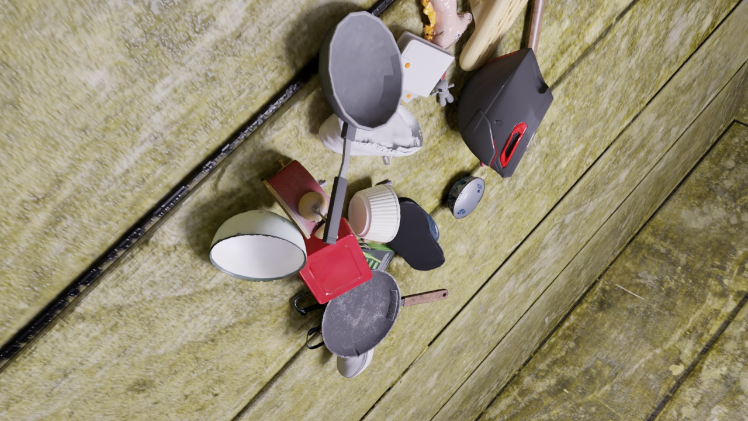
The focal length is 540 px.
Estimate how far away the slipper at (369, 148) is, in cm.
95.2
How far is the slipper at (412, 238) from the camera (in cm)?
120.6
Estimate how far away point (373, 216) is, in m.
1.12
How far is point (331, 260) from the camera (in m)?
0.96
